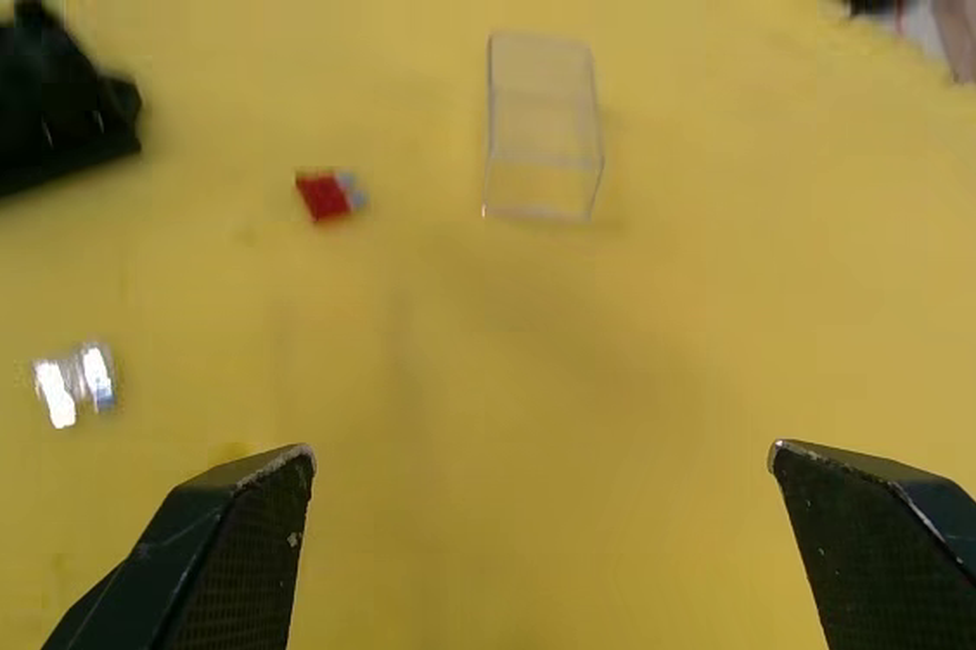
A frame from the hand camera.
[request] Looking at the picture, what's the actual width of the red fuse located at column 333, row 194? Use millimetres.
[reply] 17 mm
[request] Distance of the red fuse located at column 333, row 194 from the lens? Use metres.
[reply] 0.219 m
